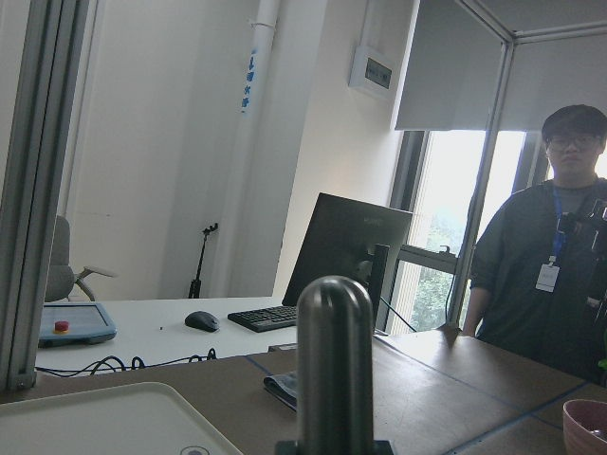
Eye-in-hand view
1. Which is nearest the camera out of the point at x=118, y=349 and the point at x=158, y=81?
the point at x=118, y=349
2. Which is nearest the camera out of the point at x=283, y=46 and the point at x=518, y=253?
the point at x=518, y=253
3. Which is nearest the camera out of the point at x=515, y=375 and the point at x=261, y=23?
the point at x=515, y=375
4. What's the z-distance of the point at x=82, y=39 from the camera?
0.57 metres
